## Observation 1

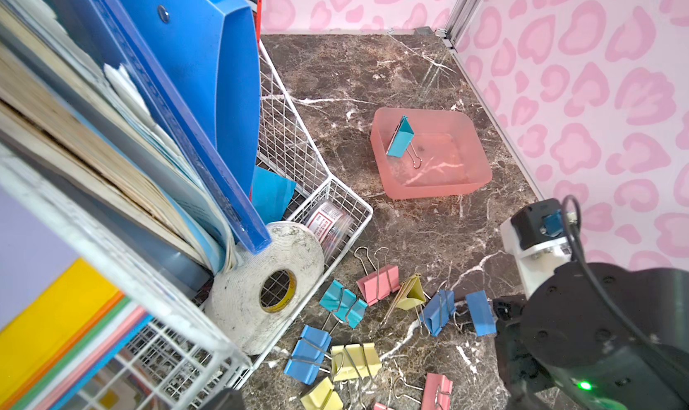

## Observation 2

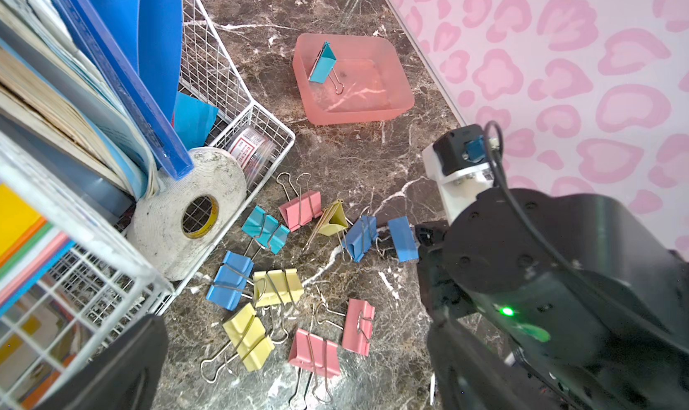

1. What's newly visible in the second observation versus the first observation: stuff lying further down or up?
Down
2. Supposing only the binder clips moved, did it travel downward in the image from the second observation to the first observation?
Yes
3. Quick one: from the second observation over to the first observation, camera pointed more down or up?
Up
